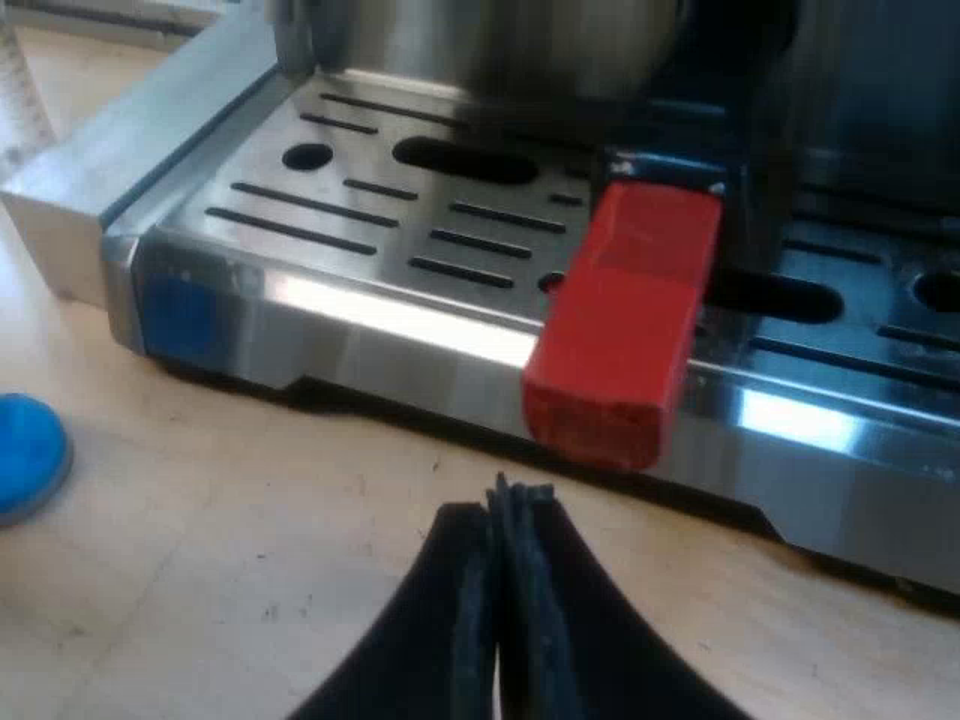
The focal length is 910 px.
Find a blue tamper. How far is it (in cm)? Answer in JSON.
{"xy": [23, 450], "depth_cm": 30.1}
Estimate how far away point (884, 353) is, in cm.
25.6
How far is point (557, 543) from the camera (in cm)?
10.0
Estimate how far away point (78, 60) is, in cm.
52.1
